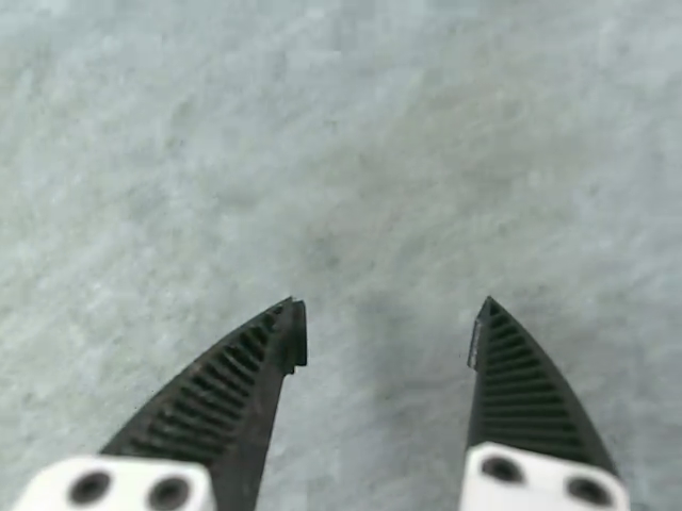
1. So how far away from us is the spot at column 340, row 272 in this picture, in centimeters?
14.5 centimeters
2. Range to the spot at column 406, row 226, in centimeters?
14.5 centimeters
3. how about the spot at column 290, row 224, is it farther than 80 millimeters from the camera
Yes
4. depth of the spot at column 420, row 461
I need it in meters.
0.146 meters
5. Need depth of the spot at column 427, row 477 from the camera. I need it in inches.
5.7 inches
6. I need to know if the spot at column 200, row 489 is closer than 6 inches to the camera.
Yes
